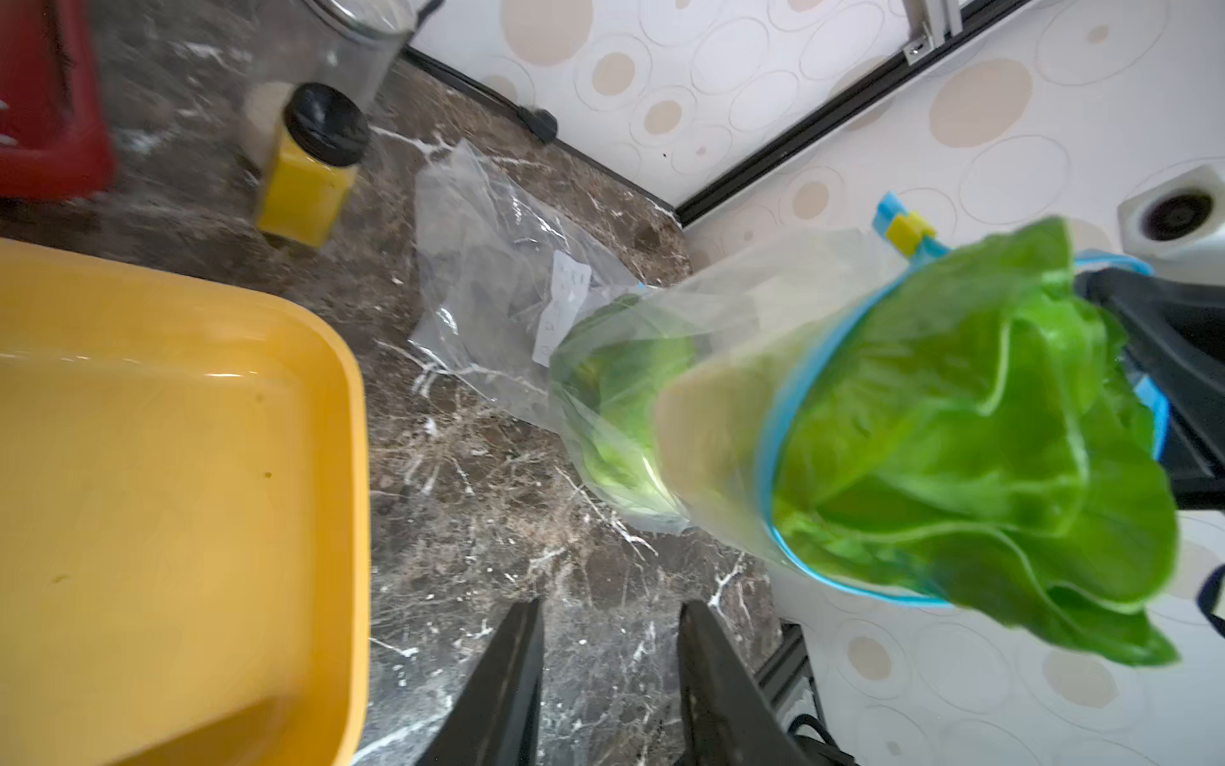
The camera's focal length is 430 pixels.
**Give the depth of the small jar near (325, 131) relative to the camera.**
249 mm.

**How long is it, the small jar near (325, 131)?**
104 mm.

